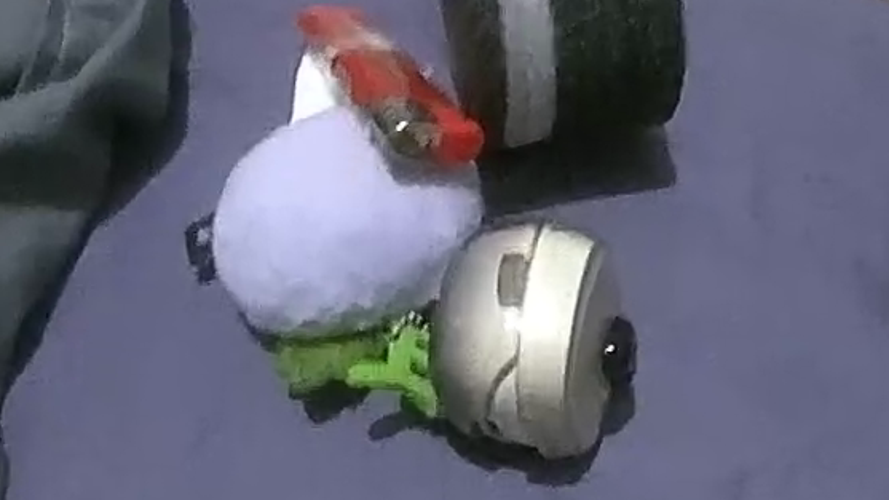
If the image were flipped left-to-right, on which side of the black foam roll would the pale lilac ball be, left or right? Right
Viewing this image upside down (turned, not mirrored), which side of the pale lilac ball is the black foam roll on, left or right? Left
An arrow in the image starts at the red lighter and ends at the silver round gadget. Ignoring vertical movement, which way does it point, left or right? Right
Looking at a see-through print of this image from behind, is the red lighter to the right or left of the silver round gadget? Right
